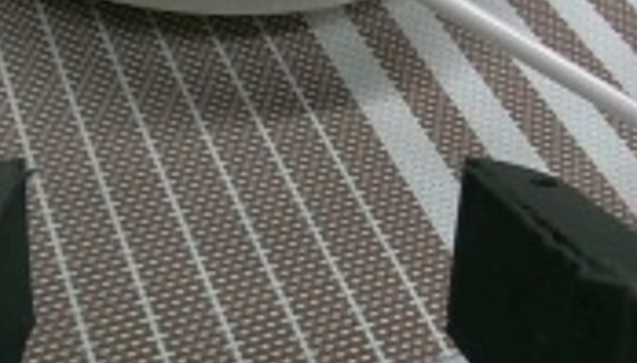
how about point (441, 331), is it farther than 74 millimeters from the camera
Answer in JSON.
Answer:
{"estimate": true}
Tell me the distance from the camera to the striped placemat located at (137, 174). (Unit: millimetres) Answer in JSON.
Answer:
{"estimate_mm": 165}
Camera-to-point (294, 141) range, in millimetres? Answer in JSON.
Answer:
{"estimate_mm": 179}
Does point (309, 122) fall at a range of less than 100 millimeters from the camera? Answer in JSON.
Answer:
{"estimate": false}
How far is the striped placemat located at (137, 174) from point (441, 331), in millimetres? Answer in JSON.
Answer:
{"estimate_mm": 69}
